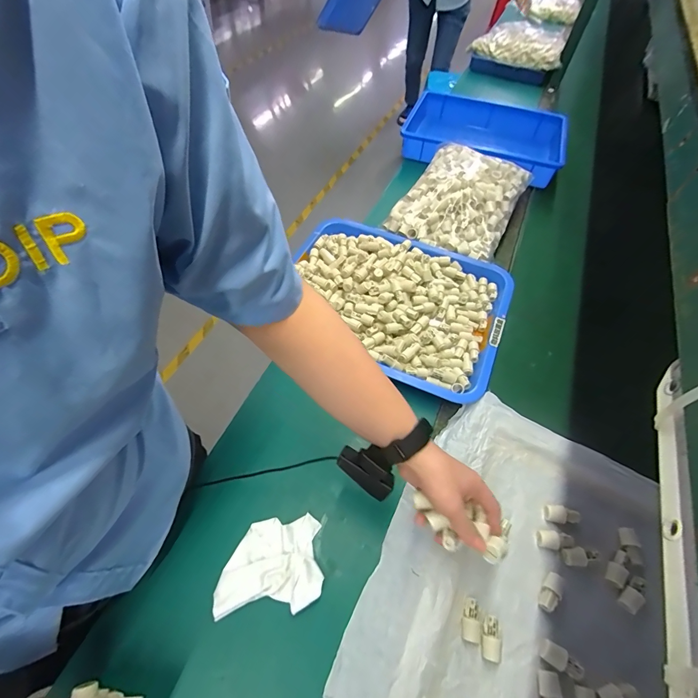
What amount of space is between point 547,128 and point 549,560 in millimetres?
1153

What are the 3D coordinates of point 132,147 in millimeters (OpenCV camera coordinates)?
(-98, -91, 162)

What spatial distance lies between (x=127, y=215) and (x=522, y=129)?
127.2 cm

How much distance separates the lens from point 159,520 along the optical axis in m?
0.439

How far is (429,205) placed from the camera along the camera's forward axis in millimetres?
807

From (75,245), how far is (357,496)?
45.5cm

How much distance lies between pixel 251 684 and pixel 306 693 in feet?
0.212

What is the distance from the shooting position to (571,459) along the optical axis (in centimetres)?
55.1

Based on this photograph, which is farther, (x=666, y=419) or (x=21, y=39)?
(x=666, y=419)

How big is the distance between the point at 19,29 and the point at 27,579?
31.6 centimetres

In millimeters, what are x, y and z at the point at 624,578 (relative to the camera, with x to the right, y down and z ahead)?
(358, 299, 469)

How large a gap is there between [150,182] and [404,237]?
2.226 ft

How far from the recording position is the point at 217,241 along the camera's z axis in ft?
0.810

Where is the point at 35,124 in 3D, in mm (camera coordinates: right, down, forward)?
(-127, -91, 146)

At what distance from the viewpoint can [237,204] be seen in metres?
0.242

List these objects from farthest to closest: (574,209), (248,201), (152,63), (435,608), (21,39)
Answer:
(574,209) → (435,608) → (248,201) → (152,63) → (21,39)

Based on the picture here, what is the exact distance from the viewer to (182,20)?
17.0 centimetres

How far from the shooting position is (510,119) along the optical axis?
1099mm

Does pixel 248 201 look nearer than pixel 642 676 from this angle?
Yes

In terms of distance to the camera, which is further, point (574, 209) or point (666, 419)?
point (574, 209)

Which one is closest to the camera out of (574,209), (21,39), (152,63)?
(21,39)

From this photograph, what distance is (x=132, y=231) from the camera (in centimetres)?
18.0

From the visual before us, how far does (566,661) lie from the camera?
1.385 ft
